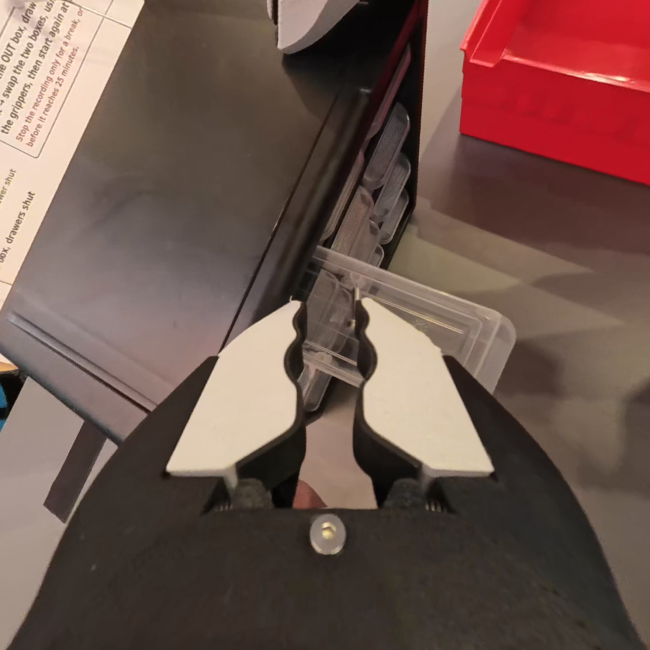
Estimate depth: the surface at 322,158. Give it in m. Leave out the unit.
0.133

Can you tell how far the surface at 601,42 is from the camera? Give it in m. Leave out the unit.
0.303

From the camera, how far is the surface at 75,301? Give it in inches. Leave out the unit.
6.3

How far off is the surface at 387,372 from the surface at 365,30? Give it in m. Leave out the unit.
0.154

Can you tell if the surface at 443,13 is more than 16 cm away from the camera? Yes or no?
Yes

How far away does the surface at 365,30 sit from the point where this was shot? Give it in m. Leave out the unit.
0.135

